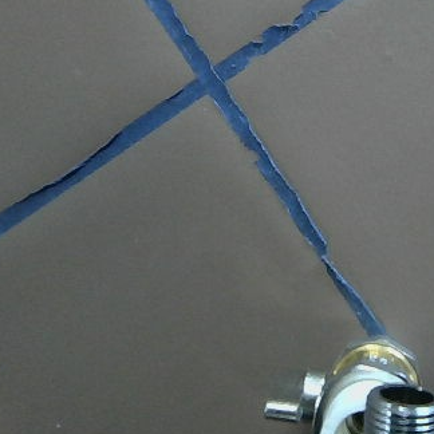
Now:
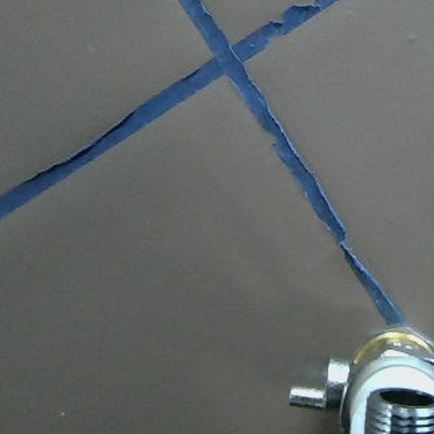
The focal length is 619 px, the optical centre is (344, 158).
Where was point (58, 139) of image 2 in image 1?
[48, 161]
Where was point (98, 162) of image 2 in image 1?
[87, 182]
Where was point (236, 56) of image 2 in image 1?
[218, 77]
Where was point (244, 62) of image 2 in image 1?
[226, 82]
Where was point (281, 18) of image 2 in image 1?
[261, 38]
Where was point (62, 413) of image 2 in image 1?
[57, 424]
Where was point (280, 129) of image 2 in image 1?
[261, 147]
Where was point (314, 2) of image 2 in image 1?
[292, 21]
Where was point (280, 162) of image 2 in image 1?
[262, 179]
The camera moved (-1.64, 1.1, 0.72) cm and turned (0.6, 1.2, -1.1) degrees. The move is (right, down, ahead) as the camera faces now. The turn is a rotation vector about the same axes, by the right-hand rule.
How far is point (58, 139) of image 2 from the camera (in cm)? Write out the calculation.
Match in image 1: (48, 161)
Lens distortion: small
Without the rotation = (48, 161) rotated by (-0.6, -1.2, 1.1) degrees = (32, 162)
Parallax in x = 32 - 58 = -26 px
Pixels from centre = 32 - 344 = -312 px
Depth = (focal length * move right - pixels from centre * move ahead) / parallax = (619 * (-1.64) - (-312) * 0.72) / (-26) = (-1015.16 - (-224.64)) / (-26) = -790.52 / (-26) = 30.4 cm
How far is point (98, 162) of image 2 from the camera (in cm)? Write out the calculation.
Match in image 1: (87, 182)
Lens distortion: small
Without the rotation = (87, 182) rotated by (-0.6, -1.2, 1.1) degrees = (71, 184)
Parallax in x = 71 - 98 = -27 px
Pixels from centre = 71 - 344 = -273 px
Depth = (focal length * move right - pixels from centre * move ahead) / parallax = (619 * (-1.64) - (-273) * 0.72) / (-27) = (-1015.16 - (-196.56)) / (-27) = -818.6 / (-27) = 30.3 cm
